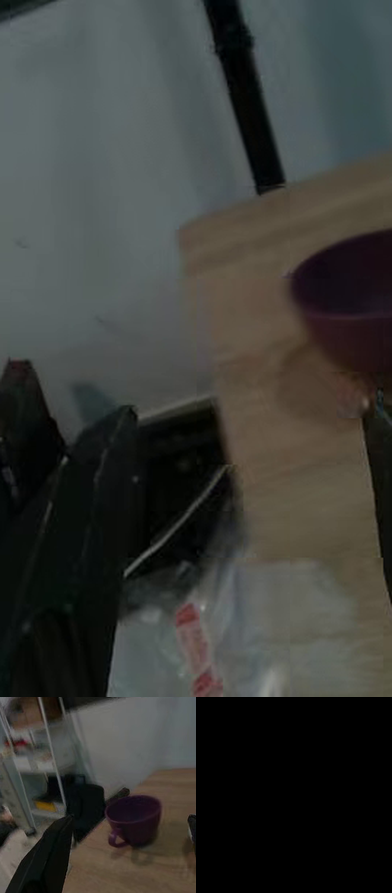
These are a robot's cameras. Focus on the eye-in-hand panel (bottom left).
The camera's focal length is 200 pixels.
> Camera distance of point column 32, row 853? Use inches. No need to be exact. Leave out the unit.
3
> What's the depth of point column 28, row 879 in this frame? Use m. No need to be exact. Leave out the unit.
0.06
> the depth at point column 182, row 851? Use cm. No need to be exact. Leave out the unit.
27
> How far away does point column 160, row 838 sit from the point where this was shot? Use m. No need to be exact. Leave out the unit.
0.30
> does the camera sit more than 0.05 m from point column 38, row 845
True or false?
true
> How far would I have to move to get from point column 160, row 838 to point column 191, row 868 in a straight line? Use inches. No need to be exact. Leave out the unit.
3
